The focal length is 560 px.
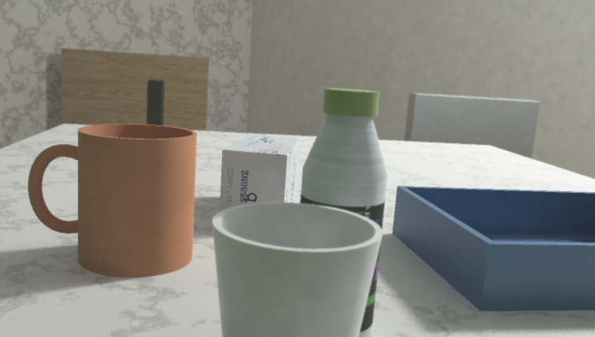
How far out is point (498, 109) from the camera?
1.896m

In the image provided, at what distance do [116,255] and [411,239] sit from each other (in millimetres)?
260

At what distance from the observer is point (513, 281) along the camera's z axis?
0.389 m

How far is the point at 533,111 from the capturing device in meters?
1.913

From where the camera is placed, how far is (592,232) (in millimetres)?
595

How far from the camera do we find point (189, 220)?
1.411 feet

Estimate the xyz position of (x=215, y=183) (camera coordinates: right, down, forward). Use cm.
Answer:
(-10.7, 1.9, 73.0)

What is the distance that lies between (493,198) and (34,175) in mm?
423

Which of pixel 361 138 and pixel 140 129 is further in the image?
pixel 140 129

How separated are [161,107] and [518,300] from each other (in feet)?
6.888

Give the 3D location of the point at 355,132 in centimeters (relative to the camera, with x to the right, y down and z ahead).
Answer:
(3.0, -1.9, 29.6)

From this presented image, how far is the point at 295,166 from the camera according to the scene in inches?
24.16

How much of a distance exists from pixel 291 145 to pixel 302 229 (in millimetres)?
319

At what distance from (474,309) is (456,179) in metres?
0.504

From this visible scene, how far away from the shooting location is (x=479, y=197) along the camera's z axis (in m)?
0.564

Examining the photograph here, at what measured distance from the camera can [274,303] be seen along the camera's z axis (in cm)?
21.8

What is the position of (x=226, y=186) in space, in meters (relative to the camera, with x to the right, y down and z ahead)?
(-0.069, 0.018, 0.542)

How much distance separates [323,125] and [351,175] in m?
0.033

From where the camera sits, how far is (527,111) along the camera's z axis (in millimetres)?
1910
